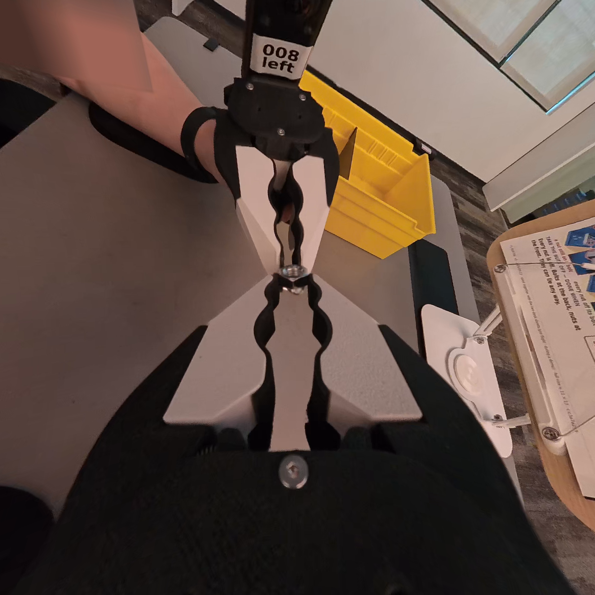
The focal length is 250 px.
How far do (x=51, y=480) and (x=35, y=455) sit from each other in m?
0.02

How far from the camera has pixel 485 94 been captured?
2.26 metres

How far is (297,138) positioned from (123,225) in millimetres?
228

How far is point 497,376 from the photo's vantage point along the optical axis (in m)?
1.63

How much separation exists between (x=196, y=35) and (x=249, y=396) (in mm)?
721

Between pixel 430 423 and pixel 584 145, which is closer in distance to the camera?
pixel 430 423

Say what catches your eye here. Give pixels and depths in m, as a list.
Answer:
- nut [293, 271]: 0.145 m

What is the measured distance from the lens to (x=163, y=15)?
170.1 centimetres

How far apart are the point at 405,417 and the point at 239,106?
0.21m

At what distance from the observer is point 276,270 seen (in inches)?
6.27

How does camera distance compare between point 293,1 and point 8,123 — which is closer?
point 293,1

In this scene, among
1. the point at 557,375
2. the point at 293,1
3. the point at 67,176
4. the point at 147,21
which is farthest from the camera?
the point at 147,21

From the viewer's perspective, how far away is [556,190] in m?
2.58

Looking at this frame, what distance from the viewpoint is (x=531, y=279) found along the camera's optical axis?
0.30 m

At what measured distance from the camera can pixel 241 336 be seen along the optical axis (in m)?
0.09

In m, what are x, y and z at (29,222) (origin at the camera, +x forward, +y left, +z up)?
(0.249, 0.267, 0.074)

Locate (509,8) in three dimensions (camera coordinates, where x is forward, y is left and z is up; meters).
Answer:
(1.868, -1.589, 2.160)

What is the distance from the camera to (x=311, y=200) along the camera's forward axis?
175 mm
